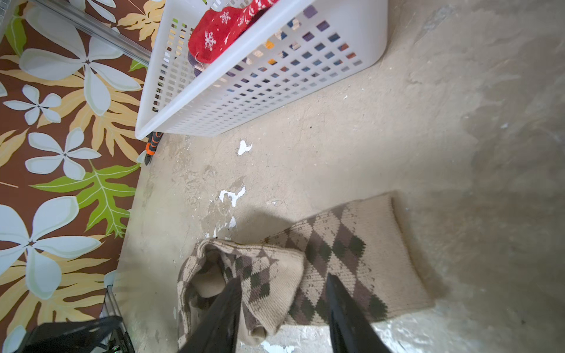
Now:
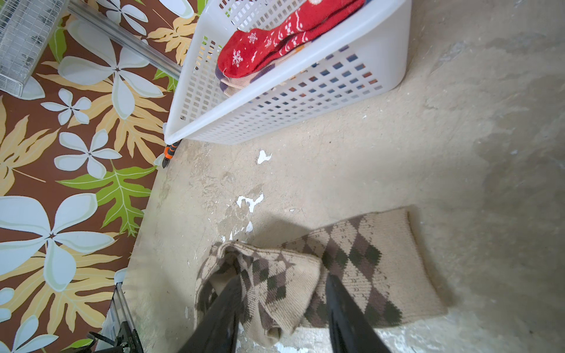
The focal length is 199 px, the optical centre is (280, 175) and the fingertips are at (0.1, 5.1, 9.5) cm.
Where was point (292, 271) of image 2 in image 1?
[276, 267]
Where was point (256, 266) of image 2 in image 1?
[239, 263]
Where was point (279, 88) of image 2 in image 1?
[247, 68]
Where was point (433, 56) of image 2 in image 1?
[416, 25]
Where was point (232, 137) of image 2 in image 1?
[209, 128]
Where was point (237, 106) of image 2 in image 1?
[201, 89]
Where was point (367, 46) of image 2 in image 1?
[339, 11]
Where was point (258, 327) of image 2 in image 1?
[243, 327]
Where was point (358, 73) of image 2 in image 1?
[333, 45]
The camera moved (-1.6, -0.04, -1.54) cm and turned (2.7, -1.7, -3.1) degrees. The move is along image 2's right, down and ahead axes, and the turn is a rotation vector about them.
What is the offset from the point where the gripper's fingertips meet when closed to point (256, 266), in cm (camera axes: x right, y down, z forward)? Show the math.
Same point in image 1: (239, 263)
Lens distortion: small
Without the rotation = (239, 263) rotated by (-2.7, 1.7, 3.1) degrees = (239, 272)
Parallax in x = 239 - 256 = -17 px
Pixels from centre = 239 - 280 = -41 px
Depth = (focal length * move right - pixels from centre * move ahead) / parallax = (199 * (-1.6) - (-41) * (-1.54)) / (-17) = (-318.4 - 63.14) / (-17) = -381.54 / (-17) = 22.4 cm
Right of the camera: about -2.8 cm
Down from the camera: about 9.5 cm
From the fingertips = (right, down, depth) - fingertips = (-2.8, 9.5, 22.4) - (0.1, 5.1, 9.5) = (-2.9, 4.4, 12.9) cm
If I closed now, would that point be between the fingertips? no
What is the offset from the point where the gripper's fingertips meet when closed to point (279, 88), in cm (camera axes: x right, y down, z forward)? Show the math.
Same point in image 1: (247, 68)
Lens distortion: small
Without the rotation = (247, 68) rotated by (-2.7, 1.7, 3.1) degrees = (259, 79)
Parallax in x = 259 - 279 = -20 px
Pixels from centre = 259 - 280 = -21 px
Depth = (focal length * move right - pixels from centre * move ahead) / parallax = (199 * (-1.6) - (-21) * (-1.54)) / (-20) = (-318.4 - 32.34) / (-20) = -350.74 / (-20) = 17.5 cm
Right of the camera: about -0.1 cm
Down from the camera: about -7.2 cm
From the fingertips = (right, down, depth) - fingertips = (-0.1, -7.2, 17.5) - (0.1, 5.1, 9.5) = (-0.2, -12.3, 8.0) cm
If I closed now, would that point be between the fingertips? no
